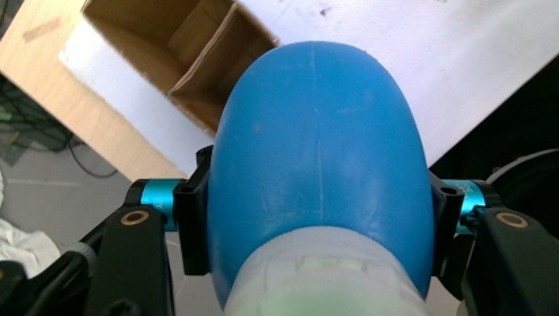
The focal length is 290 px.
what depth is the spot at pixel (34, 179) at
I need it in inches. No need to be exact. approx. 49 inches
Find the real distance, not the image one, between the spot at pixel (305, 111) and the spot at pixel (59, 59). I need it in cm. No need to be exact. approx. 50 centimeters
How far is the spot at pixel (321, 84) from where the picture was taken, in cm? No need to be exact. approx. 8 centimeters
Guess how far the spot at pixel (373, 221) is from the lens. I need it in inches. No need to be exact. approx. 3 inches
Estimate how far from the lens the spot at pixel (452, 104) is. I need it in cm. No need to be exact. approx. 39 centimeters
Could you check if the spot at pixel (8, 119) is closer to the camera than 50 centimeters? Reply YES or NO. NO
